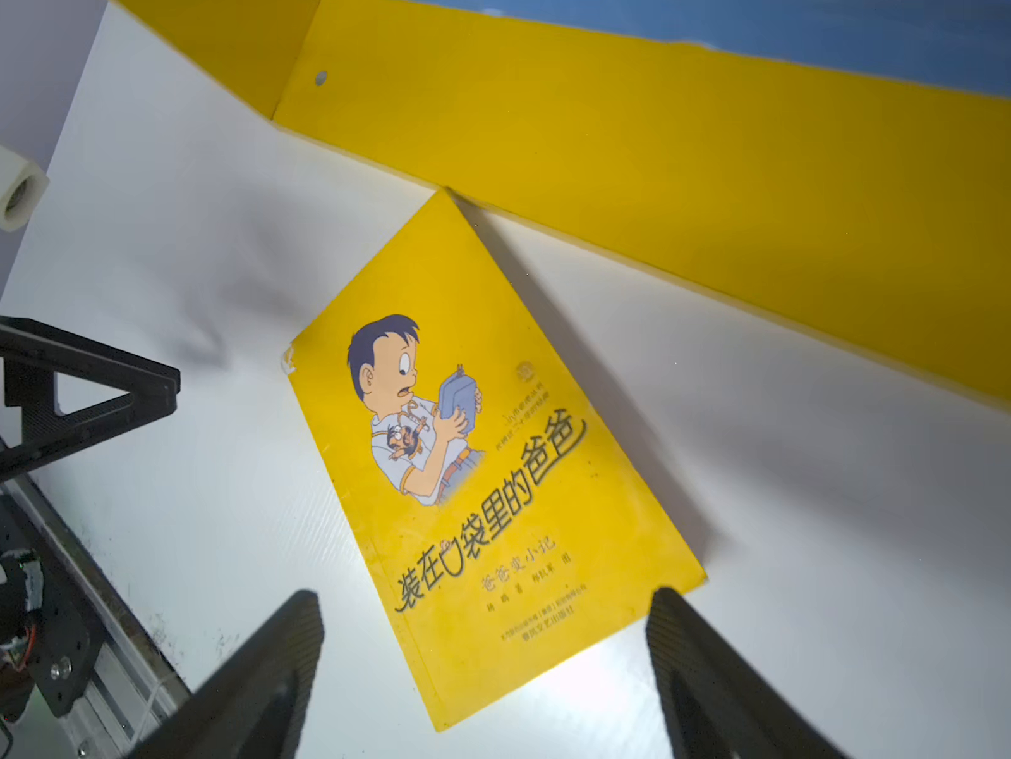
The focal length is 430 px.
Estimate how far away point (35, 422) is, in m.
0.179
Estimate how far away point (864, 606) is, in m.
0.154
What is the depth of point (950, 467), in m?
0.150
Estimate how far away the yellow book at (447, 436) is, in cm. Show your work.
Physical size ≈ 21.2 cm
Edges: (356, 276), (572, 654)
Size in the image = √((572 - 356)² + (654 - 276)²) = 435 px
Depth = focal length · physical size / size in the image = 430 · 21.2 / 435 = 21.0 cm
